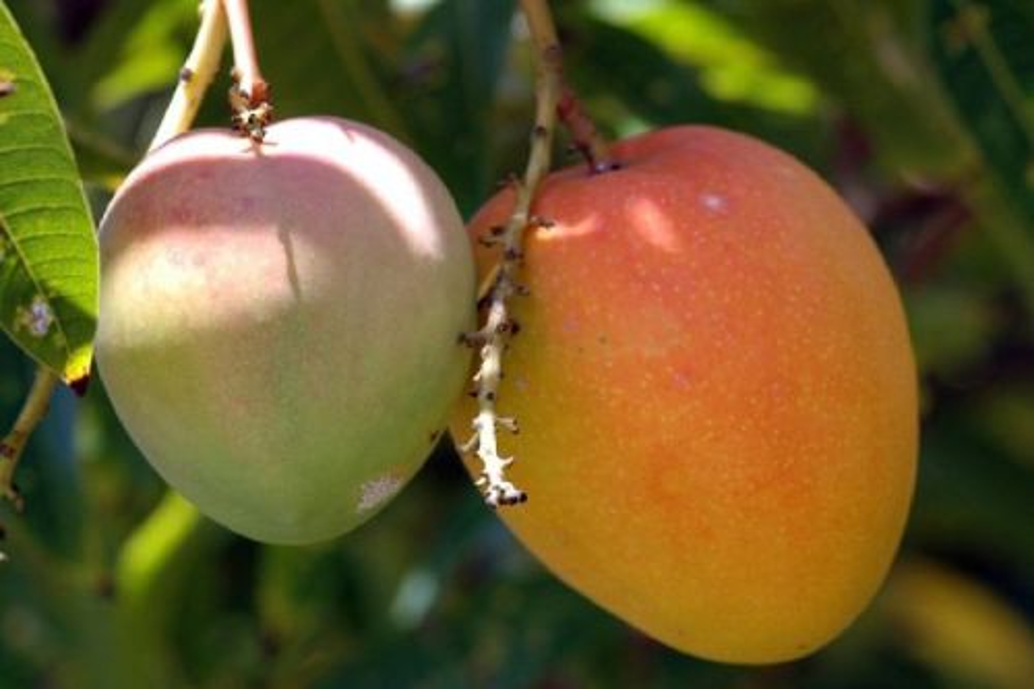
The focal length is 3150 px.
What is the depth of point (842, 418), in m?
0.718
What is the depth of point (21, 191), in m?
0.693
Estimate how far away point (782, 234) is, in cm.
72.4
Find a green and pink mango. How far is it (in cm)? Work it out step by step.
Location: (284, 321)
Endpoints: (280, 123), (288, 541)
Size in the image = √((288 − 280)² + (541 − 123)²) = 418 px
Physical size ≈ 8.9 cm
Distance from the camera = focal length × physical size / size in the image = 3150 × 8.9 / 418 = 67.1 cm
